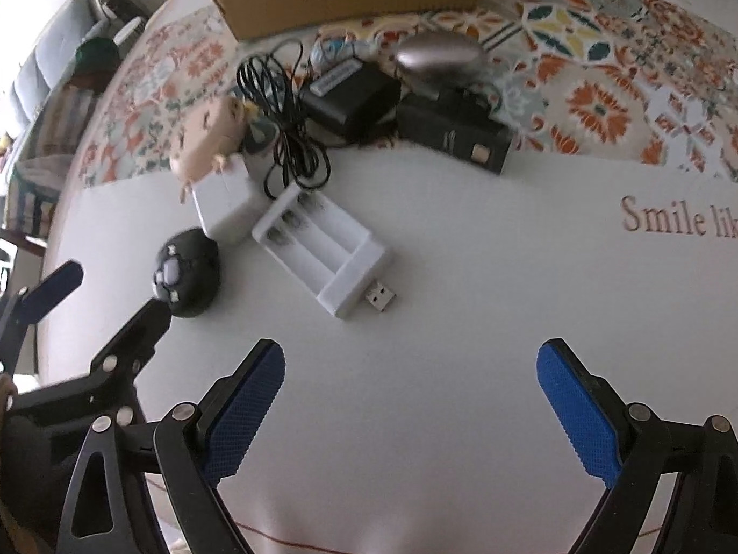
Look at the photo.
Report the depth value at the beige doll-faced gadget.
Answer: 0.174m
Report the depth value at the white battery charger.
Answer: 0.184m
Report the depth value at the white charger cube.
Answer: 0.171m
Report the depth value at the grey mouse.
Answer: 0.189m
Report the depth value at the round table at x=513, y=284.
Answer: 0.172m
